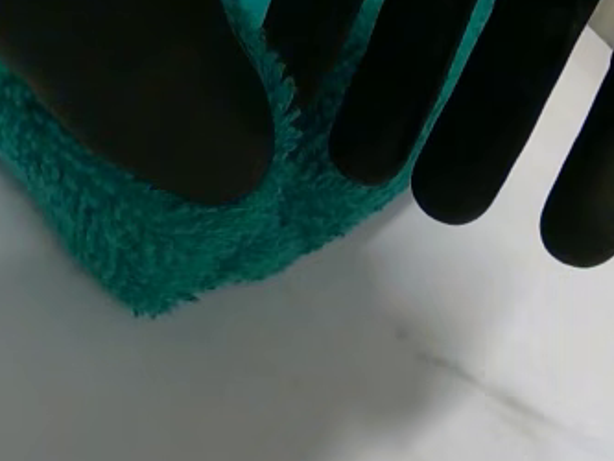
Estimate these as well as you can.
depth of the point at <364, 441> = 146 millimetres
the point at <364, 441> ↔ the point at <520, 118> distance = 71 millimetres
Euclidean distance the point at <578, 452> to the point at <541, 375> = 23 millimetres
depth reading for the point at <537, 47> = 126 millimetres
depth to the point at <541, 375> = 196 millimetres
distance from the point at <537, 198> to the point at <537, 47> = 158 millimetres
